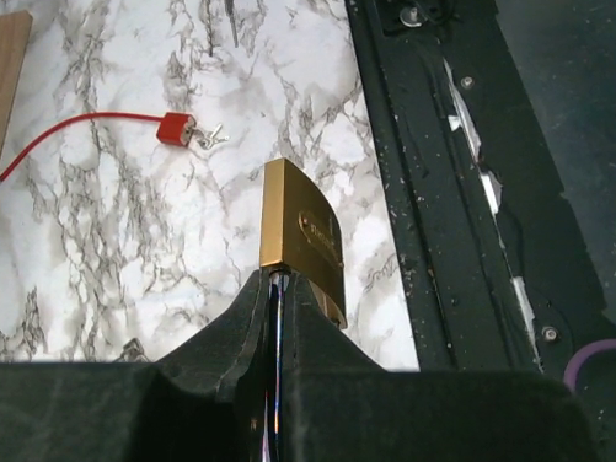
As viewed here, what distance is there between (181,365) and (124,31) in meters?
0.618

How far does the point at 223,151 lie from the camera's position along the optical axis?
1.650 ft

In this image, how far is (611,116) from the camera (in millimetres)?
421

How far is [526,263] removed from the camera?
398 millimetres

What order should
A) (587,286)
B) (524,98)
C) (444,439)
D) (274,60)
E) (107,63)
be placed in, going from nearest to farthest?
(444,439) → (587,286) → (524,98) → (274,60) → (107,63)

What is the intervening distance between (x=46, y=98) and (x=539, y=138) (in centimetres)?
56.1

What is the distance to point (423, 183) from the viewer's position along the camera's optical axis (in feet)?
1.457

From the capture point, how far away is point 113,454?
0.031m

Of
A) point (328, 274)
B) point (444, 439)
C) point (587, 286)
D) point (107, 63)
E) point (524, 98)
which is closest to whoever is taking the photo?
point (444, 439)

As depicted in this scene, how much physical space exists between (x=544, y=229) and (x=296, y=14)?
0.349 meters

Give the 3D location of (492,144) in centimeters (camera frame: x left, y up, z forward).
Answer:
(-16.8, 7.9, 43.8)

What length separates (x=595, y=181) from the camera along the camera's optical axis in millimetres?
407

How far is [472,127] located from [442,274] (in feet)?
0.469

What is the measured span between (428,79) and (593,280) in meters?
0.237

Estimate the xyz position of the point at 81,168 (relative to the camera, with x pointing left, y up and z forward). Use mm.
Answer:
(256, 70, 539)

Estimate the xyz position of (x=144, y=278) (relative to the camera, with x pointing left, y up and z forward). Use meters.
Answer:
(0.163, -0.047, 0.477)

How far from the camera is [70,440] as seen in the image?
0.030 m

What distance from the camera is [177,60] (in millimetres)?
558

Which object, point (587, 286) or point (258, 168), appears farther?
point (258, 168)

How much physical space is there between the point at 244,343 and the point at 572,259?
377 mm

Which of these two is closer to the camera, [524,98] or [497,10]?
[524,98]

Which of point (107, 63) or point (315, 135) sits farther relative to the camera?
point (107, 63)

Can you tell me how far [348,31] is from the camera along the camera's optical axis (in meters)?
0.516
